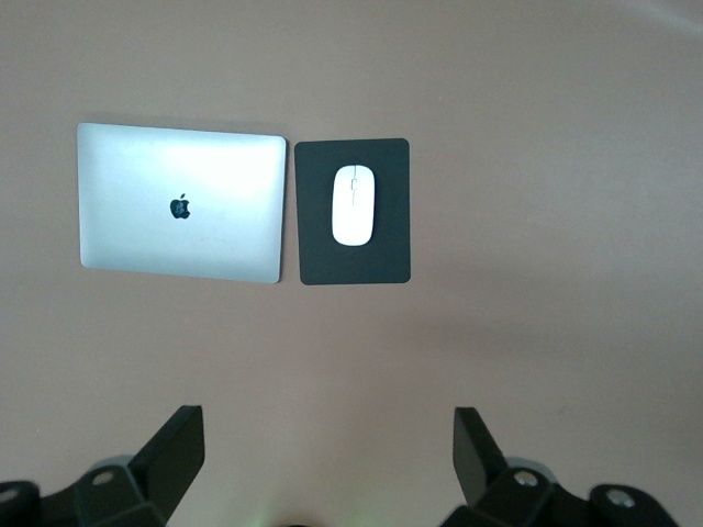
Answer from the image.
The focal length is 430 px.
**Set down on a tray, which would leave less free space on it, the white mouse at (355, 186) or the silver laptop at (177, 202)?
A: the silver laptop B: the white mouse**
A

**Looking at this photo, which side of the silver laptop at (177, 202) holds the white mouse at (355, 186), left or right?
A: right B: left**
A

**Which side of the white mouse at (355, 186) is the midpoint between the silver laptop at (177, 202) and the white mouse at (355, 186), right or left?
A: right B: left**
B

